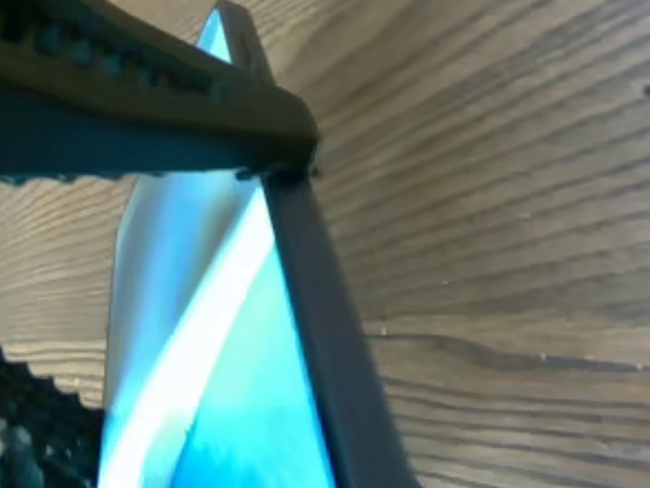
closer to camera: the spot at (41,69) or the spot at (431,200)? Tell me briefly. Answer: Looks like the spot at (41,69).
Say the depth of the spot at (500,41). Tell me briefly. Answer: Looks like 23.1cm.
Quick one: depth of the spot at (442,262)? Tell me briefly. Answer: 23.9cm or so.
